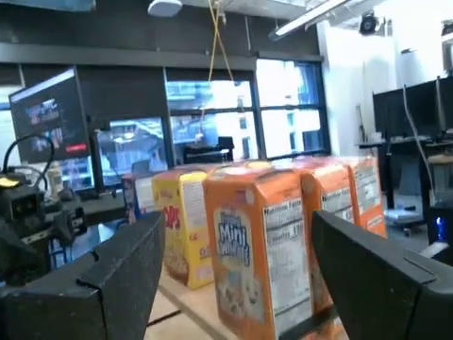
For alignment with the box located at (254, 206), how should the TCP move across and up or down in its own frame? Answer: Right: 1.6 centimetres / down: 3.5 centimetres
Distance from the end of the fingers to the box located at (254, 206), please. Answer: Roughly 8.9 centimetres
